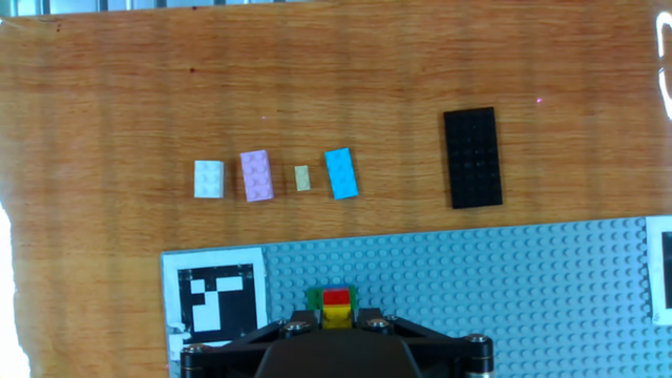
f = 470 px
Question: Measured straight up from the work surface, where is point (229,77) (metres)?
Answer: 0.000m

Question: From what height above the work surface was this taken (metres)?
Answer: 0.314m

